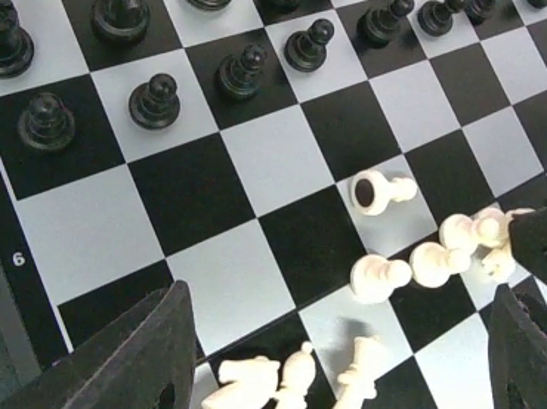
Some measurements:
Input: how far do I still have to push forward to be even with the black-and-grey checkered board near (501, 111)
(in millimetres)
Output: 156
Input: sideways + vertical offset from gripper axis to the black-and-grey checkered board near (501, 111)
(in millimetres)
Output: 66 right, then 32 down
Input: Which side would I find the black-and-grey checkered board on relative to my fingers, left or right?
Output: right
